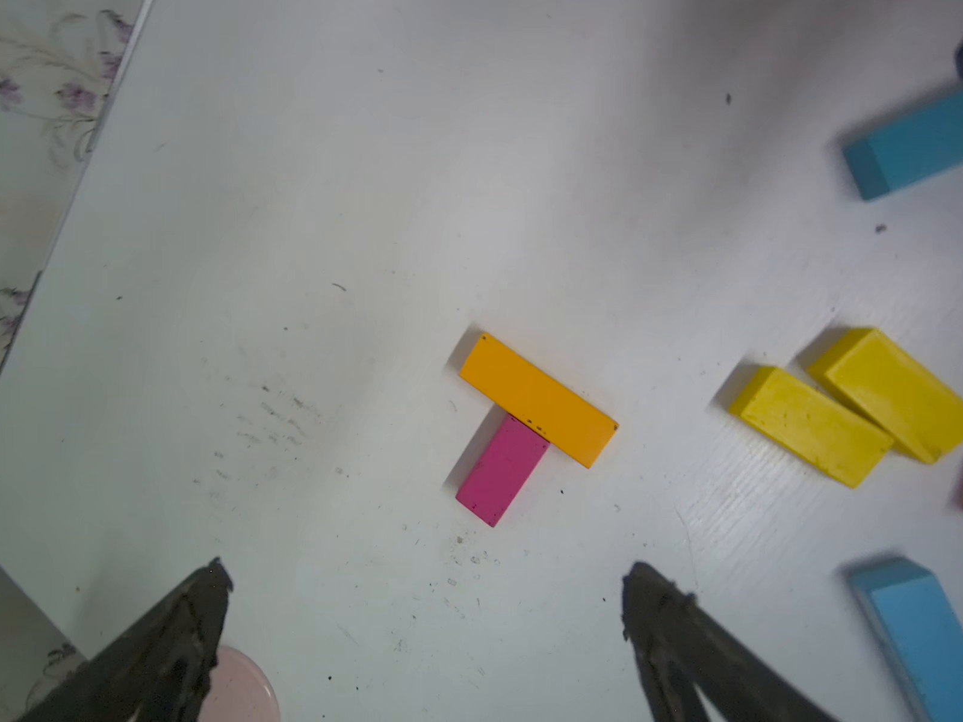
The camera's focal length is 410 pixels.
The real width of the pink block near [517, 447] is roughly 0.029 m.
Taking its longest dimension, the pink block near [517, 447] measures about 0.059 m.
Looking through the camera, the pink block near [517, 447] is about 0.238 m away.
